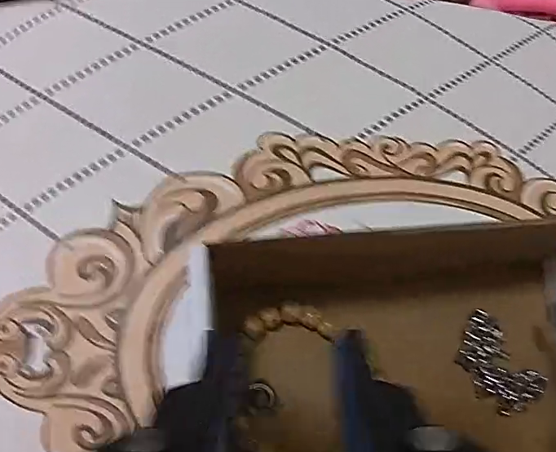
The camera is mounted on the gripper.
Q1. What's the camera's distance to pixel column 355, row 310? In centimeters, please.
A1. 21.9 cm

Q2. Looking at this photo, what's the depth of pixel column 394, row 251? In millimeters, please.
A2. 183 mm

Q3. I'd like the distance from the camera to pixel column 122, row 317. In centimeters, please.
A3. 21.1 cm

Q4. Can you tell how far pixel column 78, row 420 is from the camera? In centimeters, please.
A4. 19.4 cm

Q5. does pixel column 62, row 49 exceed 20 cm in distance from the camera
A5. yes

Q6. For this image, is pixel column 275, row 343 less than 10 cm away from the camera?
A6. no

